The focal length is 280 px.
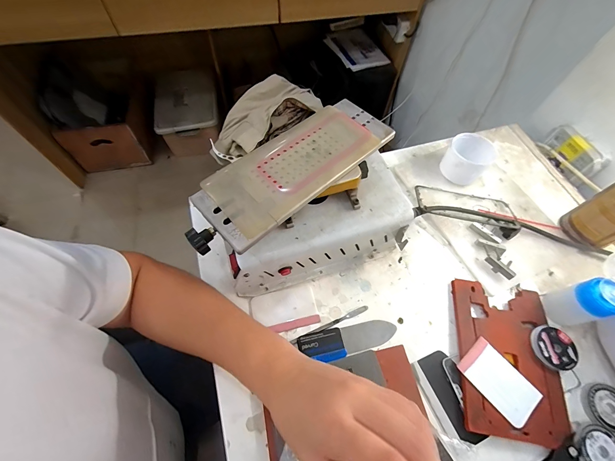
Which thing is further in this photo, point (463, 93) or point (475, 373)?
point (463, 93)

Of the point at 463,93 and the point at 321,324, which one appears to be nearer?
the point at 321,324

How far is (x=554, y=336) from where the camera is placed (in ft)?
1.095

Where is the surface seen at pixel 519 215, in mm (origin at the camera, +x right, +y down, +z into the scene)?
(314, -22, 420)

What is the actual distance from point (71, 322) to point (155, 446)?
0.180m

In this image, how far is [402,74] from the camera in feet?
3.612

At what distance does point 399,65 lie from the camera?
42.75 inches

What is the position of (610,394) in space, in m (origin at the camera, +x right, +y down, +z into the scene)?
(0.337, 0.182, 0.316)

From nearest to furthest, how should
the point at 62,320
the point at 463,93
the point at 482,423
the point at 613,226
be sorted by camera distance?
the point at 62,320
the point at 482,423
the point at 613,226
the point at 463,93

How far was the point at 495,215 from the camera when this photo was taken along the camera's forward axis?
0.419 meters

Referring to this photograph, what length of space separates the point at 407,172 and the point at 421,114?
593 mm

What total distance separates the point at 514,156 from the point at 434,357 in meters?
0.379

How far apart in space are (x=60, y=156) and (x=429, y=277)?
1.487m

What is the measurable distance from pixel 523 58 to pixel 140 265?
863 millimetres

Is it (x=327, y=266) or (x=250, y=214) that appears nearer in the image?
(x=250, y=214)

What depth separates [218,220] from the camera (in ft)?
0.805

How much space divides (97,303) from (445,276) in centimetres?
40.5

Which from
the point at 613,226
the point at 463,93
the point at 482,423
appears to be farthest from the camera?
the point at 463,93

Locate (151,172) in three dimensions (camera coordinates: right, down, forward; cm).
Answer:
(-75.4, -27.8, 136.9)

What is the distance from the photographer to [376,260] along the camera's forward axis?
39.0 centimetres

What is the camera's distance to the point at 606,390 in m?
0.319

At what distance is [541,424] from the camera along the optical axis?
298 mm

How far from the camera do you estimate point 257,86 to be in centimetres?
89.3
